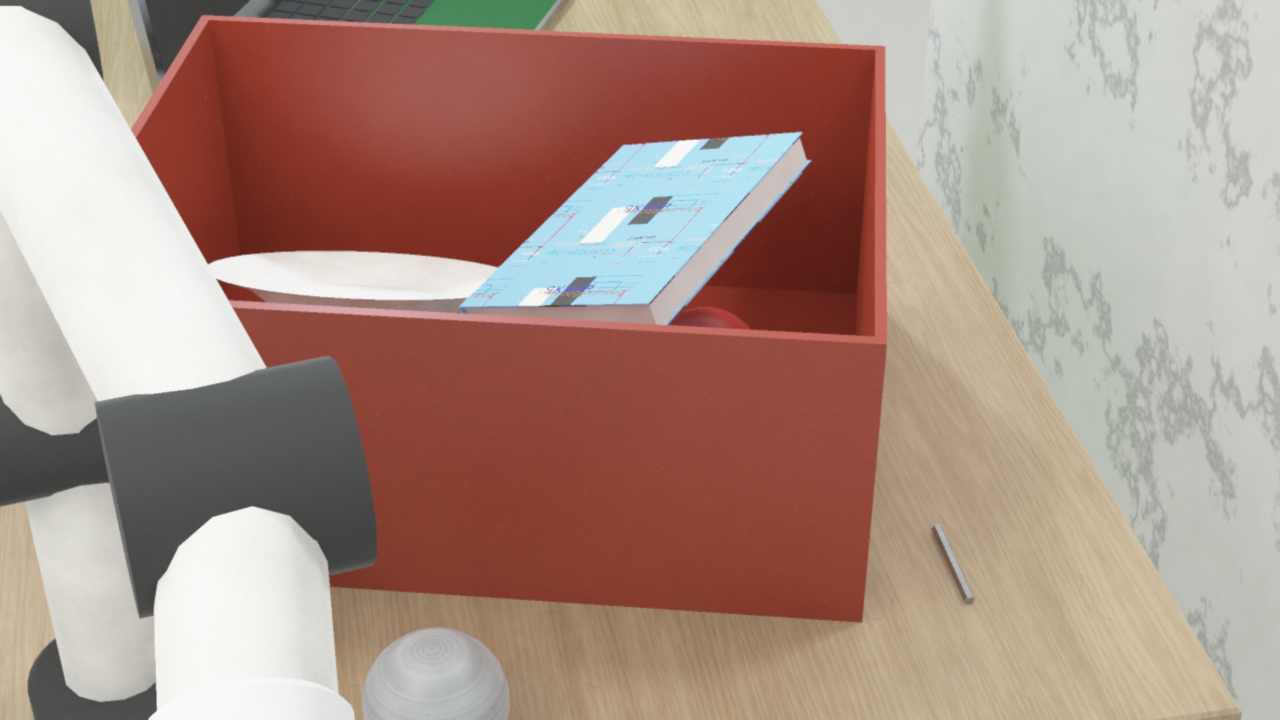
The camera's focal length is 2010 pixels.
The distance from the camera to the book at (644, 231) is 40 inches.
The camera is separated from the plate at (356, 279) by 46 inches.
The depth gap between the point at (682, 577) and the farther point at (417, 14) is 21 inches.
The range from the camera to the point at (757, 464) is 38 inches.
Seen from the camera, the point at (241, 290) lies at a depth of 49 inches.
